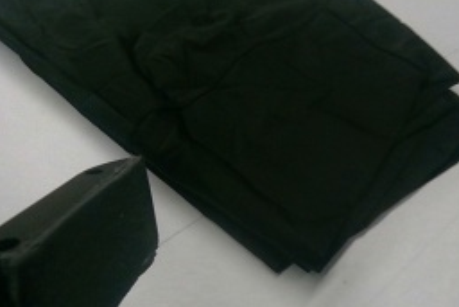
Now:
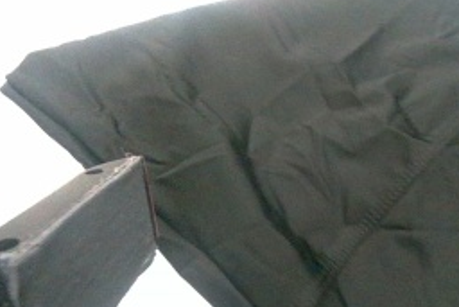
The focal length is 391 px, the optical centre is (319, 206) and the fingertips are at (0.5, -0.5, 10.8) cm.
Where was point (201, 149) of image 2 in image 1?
[98, 40]
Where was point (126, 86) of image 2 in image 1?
[51, 8]
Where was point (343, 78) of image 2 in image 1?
[203, 6]
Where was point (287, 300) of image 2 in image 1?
[146, 117]
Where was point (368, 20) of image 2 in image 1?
out of view
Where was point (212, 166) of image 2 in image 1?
[104, 48]
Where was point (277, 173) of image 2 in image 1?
[151, 59]
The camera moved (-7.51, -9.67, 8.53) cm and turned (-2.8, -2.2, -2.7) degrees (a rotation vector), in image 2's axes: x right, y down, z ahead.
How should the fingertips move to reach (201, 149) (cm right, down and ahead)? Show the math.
Same point in image 1: (98, 40)
Lens distortion: small
Without the rotation = (98, 40) rotated by (2.8, 2.2, 2.7) degrees = (121, 11)
Disparity in y = 11 − 149 = -138 px
Pixels from centre = 11 − 206 = -195 px
Depth = (focal length × move down − pixels from centre × move ahead) ÷ disparity = (391 × (-9.67) − (-195) × 8.53) ÷ (-138) = (-3780.97 − (-1663.35)) ÷ (-138) = -2117.62 ÷ (-138) = 15.3 cm
Right of the camera = (x − centre x) × depth ÷ focal length = (201 − 319) × 15.3 ÷ 391 = -4.6 cm
Down from the camera = (y − centre y) × depth ÷ focal length = (149 − 206) × 15.3 ÷ 391 = -2.2 cm
From the fingertips = (right, down, depth) − fingertips = (-4.6, -2.2, 15.3) − (0.5, -0.5, 10.8) = (-5.1, -1.7, 4.5) cm
Would closing now pinch that exact spot? no
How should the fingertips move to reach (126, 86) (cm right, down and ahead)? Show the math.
Same point in image 1: (51, 8)
Lens distortion: small
Without the rotation = (51, 8) rotated by (2.8, 2.2, 2.7) degrees = (76, -24)
Disparity in y = -24 − 86 = -110 px
Pixels from centre = -24 − 206 = -230 px
Depth = (focal length × move down − pixels from centre × move ahead) ÷ disparity = (391 × (-9.67) − (-230) × 8.53) ÷ (-110) = (-3780.97 − (-1961.9)) ÷ (-110) = -1819.07 ÷ (-110) = 16.5 cm
Right of the camera = (x − centre x) × depth ÷ focal length = (126 − 319) × 16.5 ÷ 391 = -8.1 cm
Down from the camera = (y − centre y) × depth ÷ focal length = (86 − 206) × 16.5 ÷ 391 = -5.1 cm
From the fingertips = (right, down, depth) − fingertips = (-8.1, -5.1, 16.5) − (0.5, -0.5, 10.8) = (-8.6, -4.6, 5.7) cm
Would closing now pinch that exact spot? no
